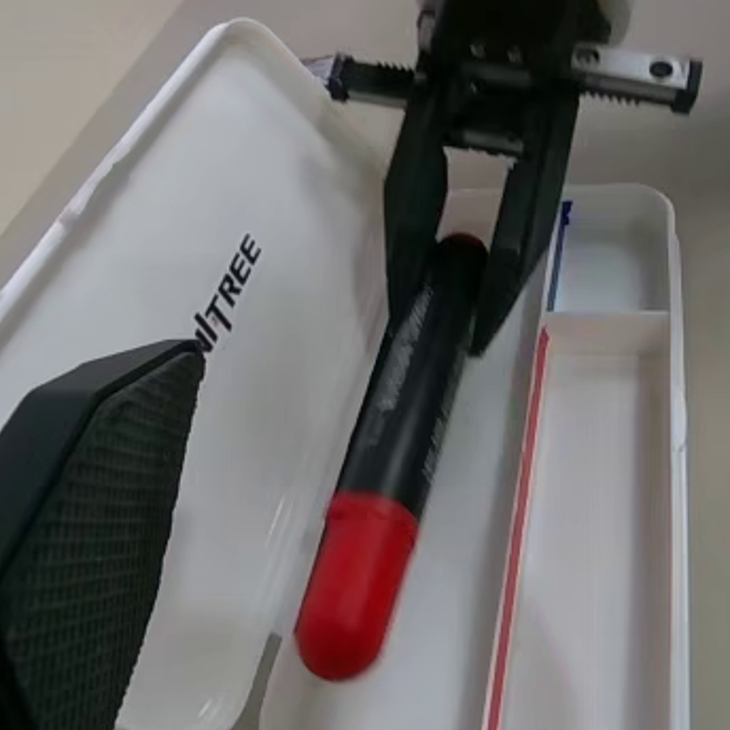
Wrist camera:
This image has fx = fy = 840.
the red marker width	2 centimeters
